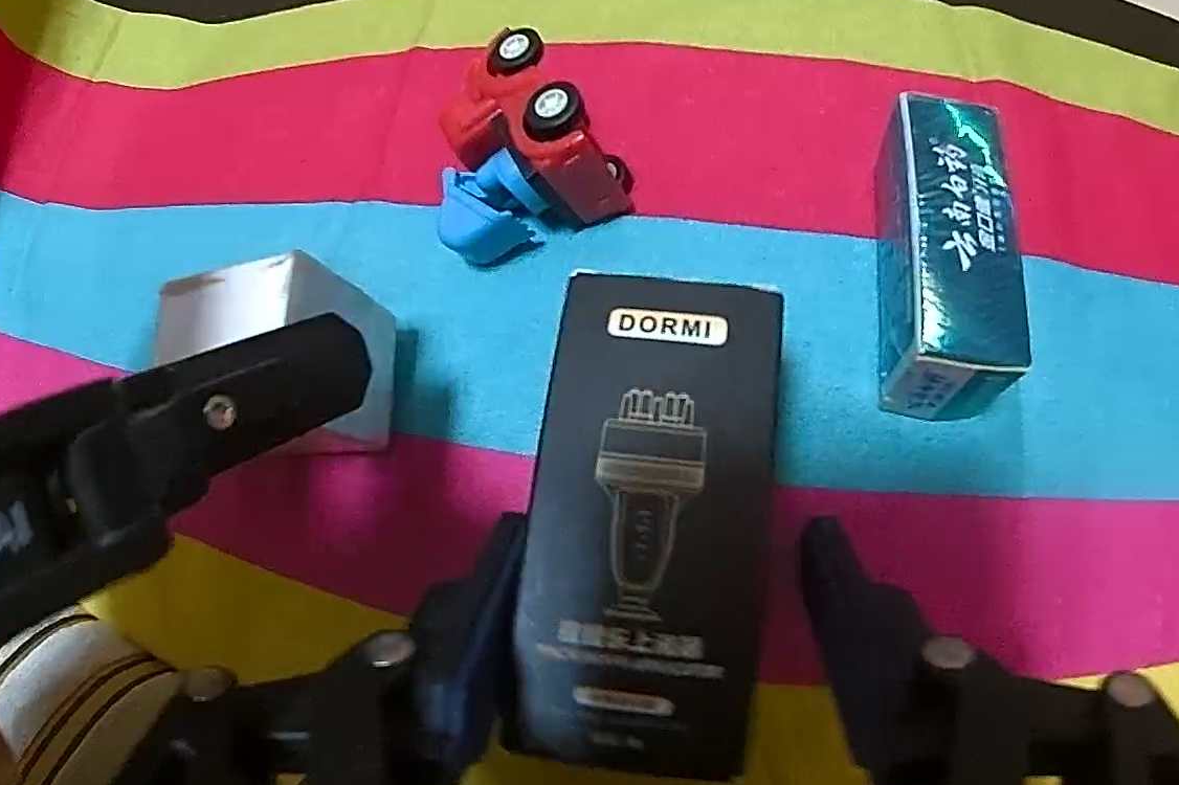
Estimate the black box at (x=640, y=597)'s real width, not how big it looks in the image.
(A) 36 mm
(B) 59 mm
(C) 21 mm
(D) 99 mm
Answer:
A
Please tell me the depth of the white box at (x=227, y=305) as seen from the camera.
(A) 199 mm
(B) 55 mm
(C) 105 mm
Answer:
C
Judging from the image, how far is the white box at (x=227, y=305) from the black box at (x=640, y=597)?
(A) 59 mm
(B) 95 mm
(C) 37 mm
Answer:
B
